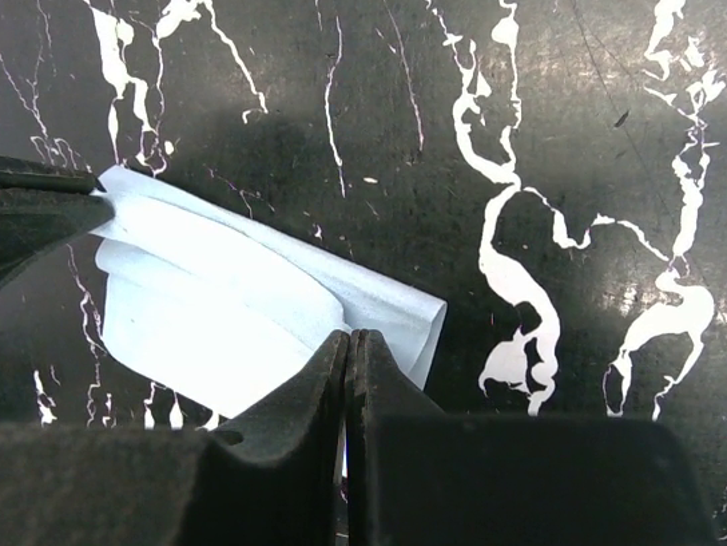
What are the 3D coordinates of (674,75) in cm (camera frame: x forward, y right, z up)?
(13.2, 8.0, 5.0)

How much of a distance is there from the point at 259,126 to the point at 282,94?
0.014 meters

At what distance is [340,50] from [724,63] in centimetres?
10.5

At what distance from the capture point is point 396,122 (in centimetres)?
16.1

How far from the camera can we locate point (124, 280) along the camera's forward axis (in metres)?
0.211

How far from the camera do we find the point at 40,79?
211 mm

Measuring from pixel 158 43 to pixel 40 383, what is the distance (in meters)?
0.166

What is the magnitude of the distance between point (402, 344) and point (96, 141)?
0.469 ft

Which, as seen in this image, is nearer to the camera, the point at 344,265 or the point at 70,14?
the point at 344,265

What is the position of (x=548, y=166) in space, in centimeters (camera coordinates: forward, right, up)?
(14.7, 5.2, 3.0)

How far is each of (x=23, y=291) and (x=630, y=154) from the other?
9.85 inches

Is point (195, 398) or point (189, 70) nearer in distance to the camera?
point (189, 70)

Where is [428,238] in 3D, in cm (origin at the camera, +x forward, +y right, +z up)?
(16.5, 2.0, 1.1)

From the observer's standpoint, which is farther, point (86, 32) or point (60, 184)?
point (86, 32)

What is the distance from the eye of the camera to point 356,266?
0.569 feet

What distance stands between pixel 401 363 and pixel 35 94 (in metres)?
0.181

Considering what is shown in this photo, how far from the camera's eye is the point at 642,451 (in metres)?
0.033

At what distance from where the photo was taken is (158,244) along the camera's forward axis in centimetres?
18.4

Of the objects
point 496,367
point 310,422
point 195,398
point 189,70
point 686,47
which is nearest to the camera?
point 310,422

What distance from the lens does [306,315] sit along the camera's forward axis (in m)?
0.174

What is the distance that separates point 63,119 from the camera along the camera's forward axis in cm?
21.1

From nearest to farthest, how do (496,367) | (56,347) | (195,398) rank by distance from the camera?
(496,367) < (195,398) < (56,347)

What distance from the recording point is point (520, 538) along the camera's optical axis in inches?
1.17
